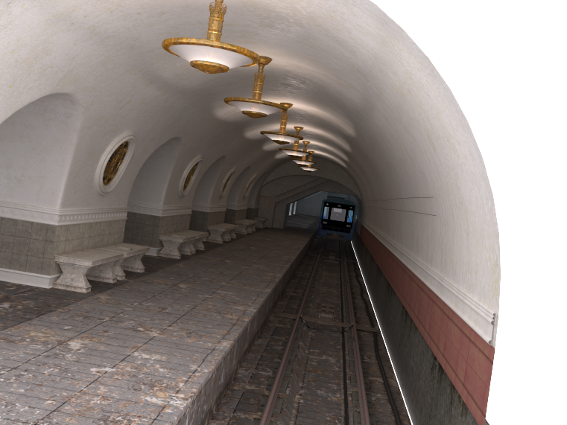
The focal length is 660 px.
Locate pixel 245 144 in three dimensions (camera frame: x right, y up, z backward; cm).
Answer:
(-123, 222, -2127)

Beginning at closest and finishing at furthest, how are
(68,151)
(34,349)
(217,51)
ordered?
(217,51) < (34,349) < (68,151)

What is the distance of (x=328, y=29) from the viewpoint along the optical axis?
7199 millimetres

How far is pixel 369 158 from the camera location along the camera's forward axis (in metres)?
16.5

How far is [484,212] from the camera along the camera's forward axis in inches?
225

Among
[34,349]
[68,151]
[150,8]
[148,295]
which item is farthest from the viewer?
[148,295]

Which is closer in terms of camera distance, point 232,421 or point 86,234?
point 232,421

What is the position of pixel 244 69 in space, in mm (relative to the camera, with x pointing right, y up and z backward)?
(-678, 2459, -11262)

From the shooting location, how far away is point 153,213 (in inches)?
633

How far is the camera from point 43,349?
22.4 feet

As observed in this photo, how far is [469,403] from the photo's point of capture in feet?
19.5

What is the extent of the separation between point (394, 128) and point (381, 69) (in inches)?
90.5

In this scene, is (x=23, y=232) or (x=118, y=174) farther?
(x=118, y=174)

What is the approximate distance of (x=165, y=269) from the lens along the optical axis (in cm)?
1406

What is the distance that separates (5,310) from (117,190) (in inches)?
181

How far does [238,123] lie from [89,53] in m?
9.45

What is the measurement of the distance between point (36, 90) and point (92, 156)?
294 centimetres

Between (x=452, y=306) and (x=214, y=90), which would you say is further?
(x=214, y=90)

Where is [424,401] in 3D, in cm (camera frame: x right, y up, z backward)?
(186, -249, -885)

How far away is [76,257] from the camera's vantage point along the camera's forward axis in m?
10.3

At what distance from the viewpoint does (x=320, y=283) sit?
959 inches

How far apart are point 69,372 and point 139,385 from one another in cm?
68

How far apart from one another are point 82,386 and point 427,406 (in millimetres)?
4614
